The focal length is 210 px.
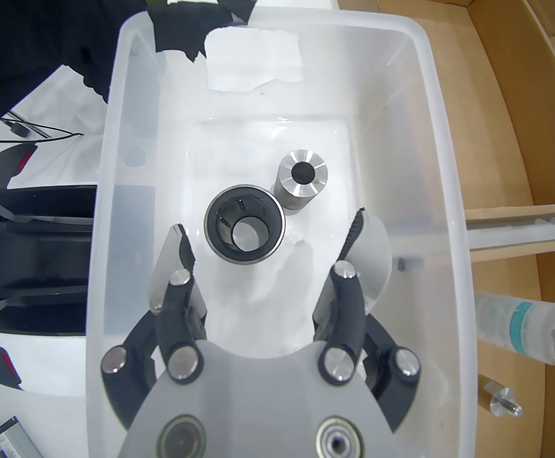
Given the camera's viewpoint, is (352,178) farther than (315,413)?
Yes

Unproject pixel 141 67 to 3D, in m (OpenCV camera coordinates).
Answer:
(-0.086, -0.102, 0.132)

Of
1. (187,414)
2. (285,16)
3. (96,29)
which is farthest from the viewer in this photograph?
(96,29)

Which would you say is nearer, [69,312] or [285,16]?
[285,16]

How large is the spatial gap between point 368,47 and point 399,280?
170 millimetres

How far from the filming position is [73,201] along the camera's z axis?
465 millimetres

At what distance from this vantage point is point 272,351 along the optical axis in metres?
0.18

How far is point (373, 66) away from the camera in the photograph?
15.6 centimetres

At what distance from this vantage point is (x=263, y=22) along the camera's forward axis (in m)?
0.12

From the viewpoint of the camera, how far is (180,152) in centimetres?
20.8

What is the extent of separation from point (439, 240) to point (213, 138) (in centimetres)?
20.8

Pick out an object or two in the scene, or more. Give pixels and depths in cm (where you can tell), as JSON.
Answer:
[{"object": "black ring bearing", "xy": [243, 224]}, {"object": "slotted silver cylinder", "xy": [301, 180], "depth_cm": 15.7}]

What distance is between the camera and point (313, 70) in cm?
16.1

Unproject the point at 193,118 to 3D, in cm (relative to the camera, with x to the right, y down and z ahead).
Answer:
(-8.0, -10.4, 21.1)

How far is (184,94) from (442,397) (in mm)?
288

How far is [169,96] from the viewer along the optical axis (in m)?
0.18

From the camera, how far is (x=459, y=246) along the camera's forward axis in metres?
0.10

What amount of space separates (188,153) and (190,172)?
0.02 m
